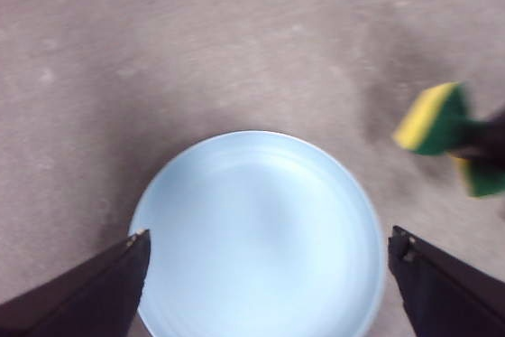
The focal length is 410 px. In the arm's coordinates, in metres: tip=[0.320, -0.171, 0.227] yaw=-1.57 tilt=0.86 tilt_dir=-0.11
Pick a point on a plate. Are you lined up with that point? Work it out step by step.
Plate: pixel (264, 282)
Going straight down, the gripper lands at: (235, 321)
Error right in the picture ≈ 0.023 m
Error up in the picture ≈ 0.030 m
Picture right, in the arm's axes = (cos(yaw), sin(yaw)) = (cos(-1.57), sin(-1.57)) = (0.001, -1.000)
Picture up, in the arm's axes = (-sin(yaw), cos(yaw)) = (1.000, 0.001)
Move = error right · picture right + error up · picture up = 0.023 · (0.001, -1.000) + 0.030 · (1.000, 0.001) = (0.030, -0.023) m
New position = tip + move = (0.320, -0.171) + (0.030, -0.023) = (0.350, -0.194) m
Distance to move = √(0.030² + (-0.023)²) = 0.038 m
Lined up (within 0.02 m)? 0.038 ≥ 0.02, so no
